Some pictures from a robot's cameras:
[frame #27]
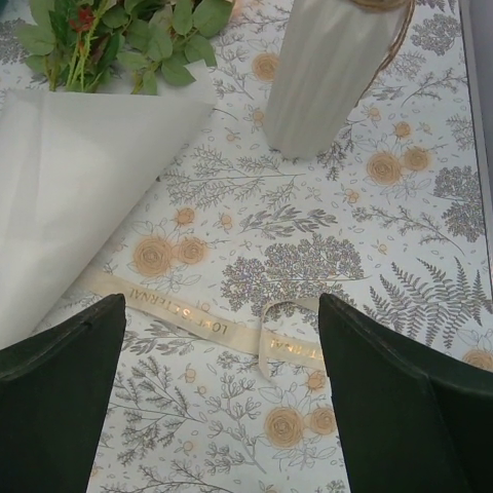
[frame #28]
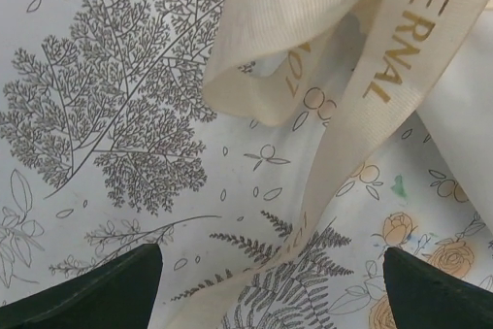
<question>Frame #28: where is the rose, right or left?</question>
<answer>Right.</answer>
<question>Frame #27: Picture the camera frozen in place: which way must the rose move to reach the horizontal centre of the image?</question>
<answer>Left.</answer>
